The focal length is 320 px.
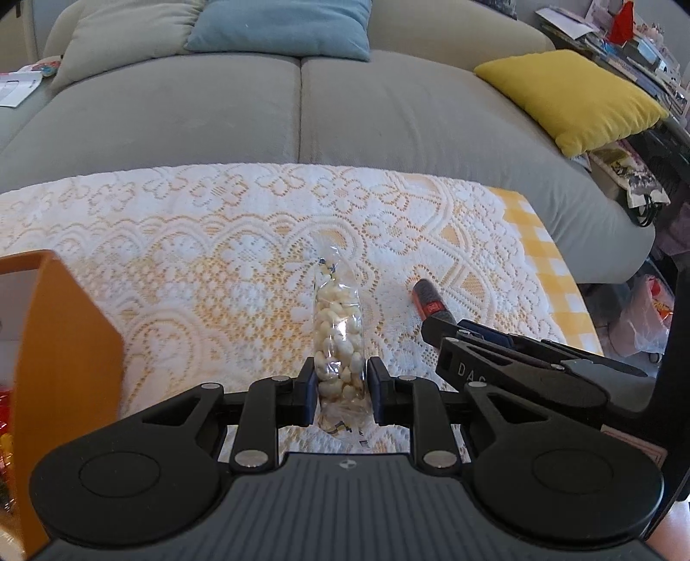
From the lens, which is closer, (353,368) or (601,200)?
(353,368)

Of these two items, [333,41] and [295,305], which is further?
[333,41]

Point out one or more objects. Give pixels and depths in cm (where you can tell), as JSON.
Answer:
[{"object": "orange box", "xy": [55, 358]}, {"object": "grey sofa", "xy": [388, 108], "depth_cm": 49.3}, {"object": "lace tablecloth", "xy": [193, 268]}]

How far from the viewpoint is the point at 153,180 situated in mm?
316

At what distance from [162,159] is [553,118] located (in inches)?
31.11

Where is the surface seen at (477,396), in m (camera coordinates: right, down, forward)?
(0.038, 0.031, 0.084)

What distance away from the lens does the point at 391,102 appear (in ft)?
1.66

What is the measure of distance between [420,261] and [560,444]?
268 mm

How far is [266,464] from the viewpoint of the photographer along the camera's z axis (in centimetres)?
6.0

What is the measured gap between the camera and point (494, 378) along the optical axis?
0.11 meters

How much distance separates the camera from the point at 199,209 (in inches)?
11.90

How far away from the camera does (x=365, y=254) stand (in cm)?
30.6

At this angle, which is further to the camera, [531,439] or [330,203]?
[330,203]

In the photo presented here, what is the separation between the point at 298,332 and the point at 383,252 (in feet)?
0.39

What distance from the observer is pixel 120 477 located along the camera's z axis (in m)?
0.05

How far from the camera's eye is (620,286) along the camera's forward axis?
94.5cm

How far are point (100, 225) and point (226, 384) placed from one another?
0.23 meters

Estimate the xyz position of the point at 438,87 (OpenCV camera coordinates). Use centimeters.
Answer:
(20.3, -44.1, 58.9)
